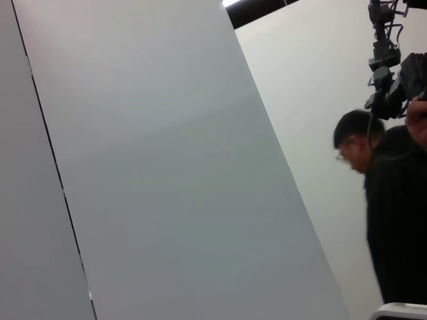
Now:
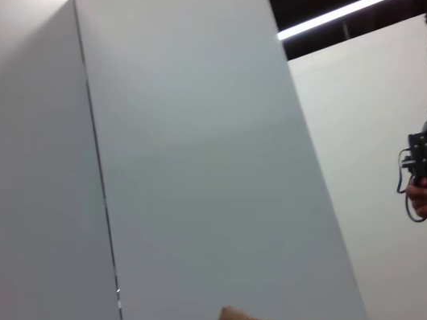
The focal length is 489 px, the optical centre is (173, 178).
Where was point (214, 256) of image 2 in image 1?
[186, 246]
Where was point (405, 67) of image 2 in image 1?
[343, 29]
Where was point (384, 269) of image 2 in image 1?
[338, 228]
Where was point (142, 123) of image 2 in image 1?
[97, 116]
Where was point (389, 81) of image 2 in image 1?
[329, 45]
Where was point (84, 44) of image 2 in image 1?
[26, 36]
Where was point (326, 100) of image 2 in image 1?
[270, 68]
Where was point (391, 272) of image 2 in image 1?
[345, 231]
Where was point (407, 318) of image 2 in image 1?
[363, 272]
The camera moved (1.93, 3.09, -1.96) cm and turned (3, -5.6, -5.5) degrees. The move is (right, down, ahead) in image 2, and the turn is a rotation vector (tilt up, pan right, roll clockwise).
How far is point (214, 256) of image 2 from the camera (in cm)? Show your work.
Match in image 1: (186, 246)
Lens distortion: small
With the camera's turn undone = (186, 246) rotated by (-3, 5.6, 5.5) degrees = (226, 276)
Shift in y = 276 - 256 = 20 px
Pixels from centre = 276 - 178 = 98 px
Depth = (focal length × move down - pixels from centre × move ahead) / shift = (489 × 3.09 - 98 × (-1.96)) / 20 = (1511.01 - (-192.08)) / 20 = 1703.09 / 20 = 85.2 cm
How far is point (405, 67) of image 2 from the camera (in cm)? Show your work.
Match in image 1: (343, 29)
Lens distortion: small
With the camera's turn undone = (343, 29) rotated by (-3, 5.6, 5.5) degrees = (409, 71)
Shift in x = 409 - 405 = 4 px, too small to triangulate
Depth by eye ≈ 291.7 cm
